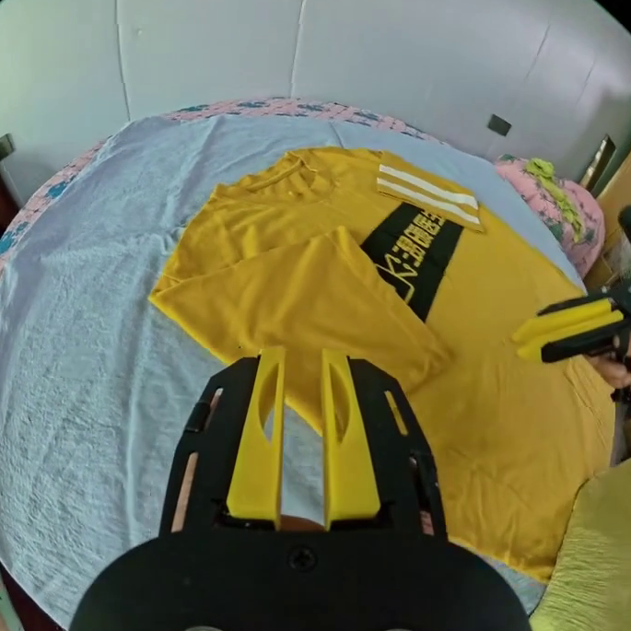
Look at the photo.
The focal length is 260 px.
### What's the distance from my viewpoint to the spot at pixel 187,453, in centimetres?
approx. 6.5 centimetres

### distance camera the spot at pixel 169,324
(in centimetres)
approx. 24.3 centimetres

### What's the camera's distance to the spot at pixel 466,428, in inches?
approx. 8.9 inches

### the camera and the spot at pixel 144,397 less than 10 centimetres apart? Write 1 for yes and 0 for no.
0

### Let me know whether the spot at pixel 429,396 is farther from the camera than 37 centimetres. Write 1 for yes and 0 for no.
0

